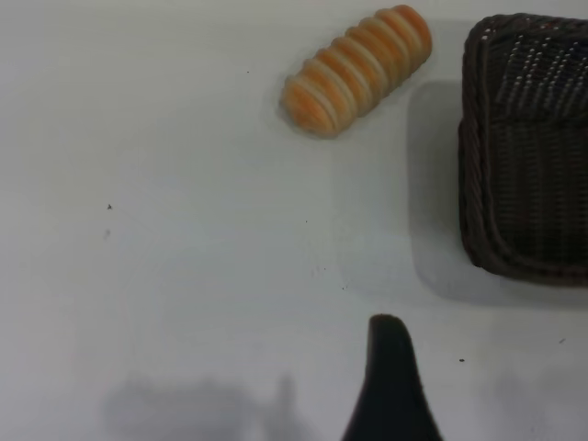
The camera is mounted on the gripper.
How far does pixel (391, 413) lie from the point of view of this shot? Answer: Its depth is about 8.8cm.
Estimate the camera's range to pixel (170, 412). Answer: Roughly 39.8cm.
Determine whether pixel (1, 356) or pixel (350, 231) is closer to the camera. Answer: The closer one is pixel (1, 356).
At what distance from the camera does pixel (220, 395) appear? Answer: Around 40.5cm.
